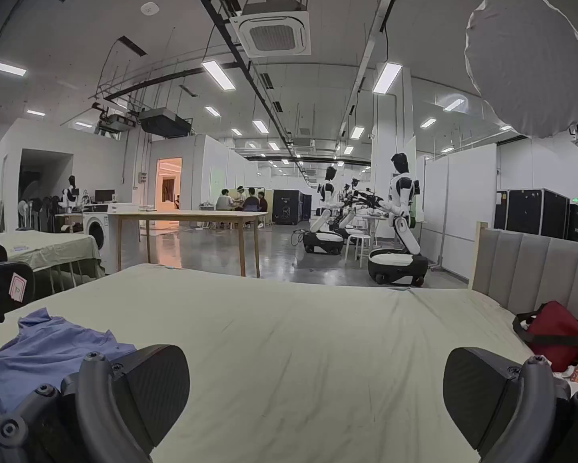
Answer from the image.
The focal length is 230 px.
(1) please estimate depth for the spot at pixel (293,390)
Options: 0.22 metres | 0.40 metres
Solution: 0.40 metres
(2) What's the distance to the spot at pixel (268,410) from the camera position?
Options: 0.34 metres | 0.20 metres
Solution: 0.34 metres
(3) If you stretched a string from the spot at pixel (181,169) straight to the spot at pixel (268,410), how long would it be?
Options: 12.78 metres | 7.85 metres
Solution: 7.85 metres
(4) Say which is more distant from the camera: the spot at pixel (306,182) or the spot at pixel (181,169).
Options: the spot at pixel (181,169) | the spot at pixel (306,182)
Solution: the spot at pixel (306,182)
(5) Say the depth of the spot at pixel (346,374).
Options: 0.24 metres | 0.44 metres
Solution: 0.44 metres
(6) What's the camera's distance to the spot at pixel (151,74)?
Options: 4.75 metres | 3.16 metres
Solution: 4.75 metres
